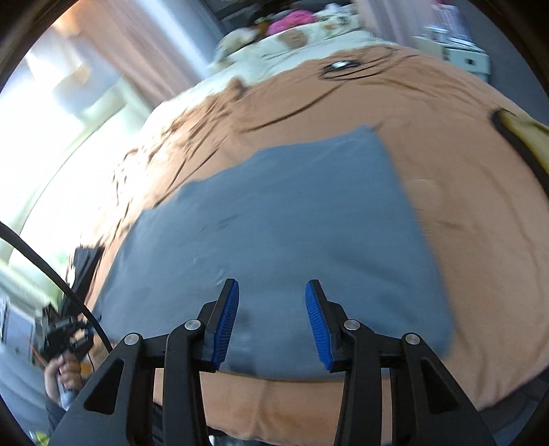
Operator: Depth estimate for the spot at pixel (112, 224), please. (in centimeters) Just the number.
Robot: 68.3
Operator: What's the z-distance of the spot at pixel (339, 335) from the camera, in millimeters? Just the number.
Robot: 69
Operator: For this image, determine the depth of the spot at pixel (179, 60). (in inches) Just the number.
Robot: 43.3
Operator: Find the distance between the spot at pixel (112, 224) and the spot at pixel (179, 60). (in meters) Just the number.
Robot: 1.263
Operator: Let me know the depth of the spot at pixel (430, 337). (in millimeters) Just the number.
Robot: 119
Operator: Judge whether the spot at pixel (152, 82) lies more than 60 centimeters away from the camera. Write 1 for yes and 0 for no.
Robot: 1
